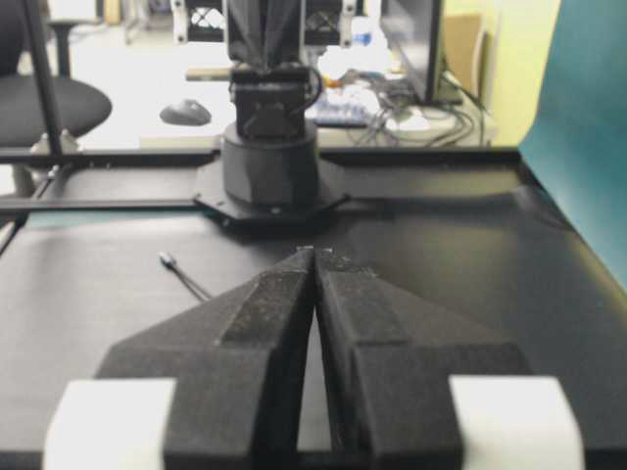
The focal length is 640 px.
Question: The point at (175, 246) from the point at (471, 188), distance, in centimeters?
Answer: Roughly 34.3 cm.

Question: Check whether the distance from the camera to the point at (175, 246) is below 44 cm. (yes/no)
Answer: No.

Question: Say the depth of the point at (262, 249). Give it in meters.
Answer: Close to 0.600 m.

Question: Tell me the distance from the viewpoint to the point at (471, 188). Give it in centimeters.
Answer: I'd say 72.9 cm.

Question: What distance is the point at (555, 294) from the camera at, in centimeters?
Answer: 55.0 cm or so.

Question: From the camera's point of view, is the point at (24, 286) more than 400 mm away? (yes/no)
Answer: Yes.

